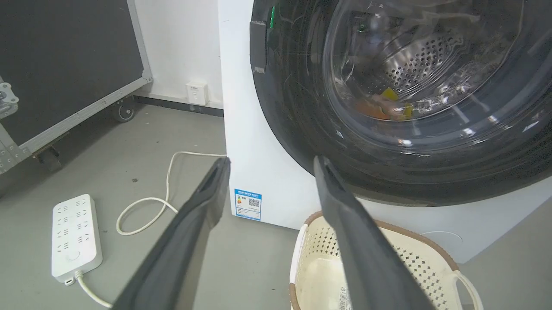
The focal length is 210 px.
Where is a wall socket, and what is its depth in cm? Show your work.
Pixel: (198, 93)
Edge pixels: (196, 82), (198, 104)
Apparent span = √((198 − 196)² + (104 − 82)²) = 22 px
Real span ≈ 10.8 cm
Distance from the camera = focal length × real span / apparent span = 210 × 10.8 / 22 = 103.1 cm
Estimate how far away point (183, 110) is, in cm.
109.9
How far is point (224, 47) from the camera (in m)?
0.315
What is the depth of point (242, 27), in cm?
29.2
